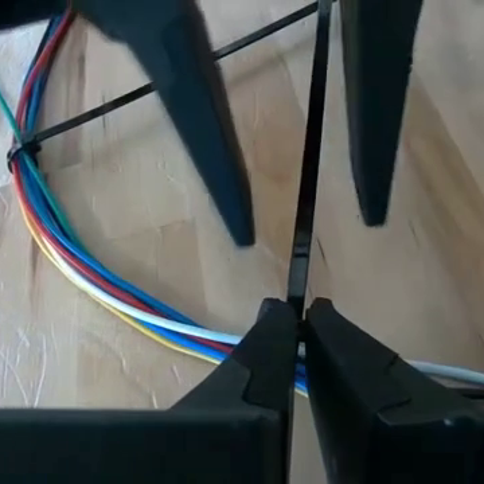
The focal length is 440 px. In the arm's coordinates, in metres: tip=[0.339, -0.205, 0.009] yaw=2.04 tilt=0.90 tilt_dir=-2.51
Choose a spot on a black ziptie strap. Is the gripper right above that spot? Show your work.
Black ziptie strap: pixel (299, 274)
Where the gripper would land: (303, 346)
Error right in the picture ≈ 0.001 m
Error up in the picture ≈ 0.020 m
Picture right, in the arm's axes = (cos(yaw), sin(yaw)) = (cos(2.04), sin(2.04)) = (-0.452, 0.892)
Picture up, in the arm's axes = (-sin(yaw), cos(yaw)) = (-0.892, -0.452)
Move = error right * picture right + error up * picture up = 0.001 * (-0.452, 0.892) + 0.020 * (-0.892, -0.452) = (-0.018, -0.008) m
Target = tip + move = (0.339, -0.205) + (-0.018, -0.008) = (0.321, -0.213) m
Length of the move = sqrt((-0.018)^2 + (-0.008)^2) = 0.01970 m
Lined up (within 0.02 m)? 0.01970 < 0.02, so yes
